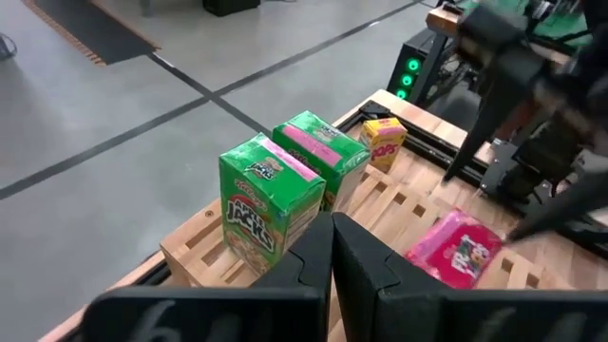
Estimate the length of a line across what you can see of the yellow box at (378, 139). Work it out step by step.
Physical size ≈ 8.2 cm
Edge pixels: (360, 132), (398, 148)
Size in pixels = sqrt((398 - 360)^2 + (148 - 132)^2) = 41 px
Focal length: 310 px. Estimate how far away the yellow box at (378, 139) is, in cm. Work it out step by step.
Distance = focal length * physical size / size in pixels = 310 * 8.2 / 41 = 62.0 cm
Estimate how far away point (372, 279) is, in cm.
6.2
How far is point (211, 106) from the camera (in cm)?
211.0
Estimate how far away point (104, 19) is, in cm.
276.0
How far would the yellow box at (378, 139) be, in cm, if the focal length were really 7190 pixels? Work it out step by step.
Distance = focal length * physical size / size in pixels = 7190 * 8.2 / 41 = 1438.0 cm
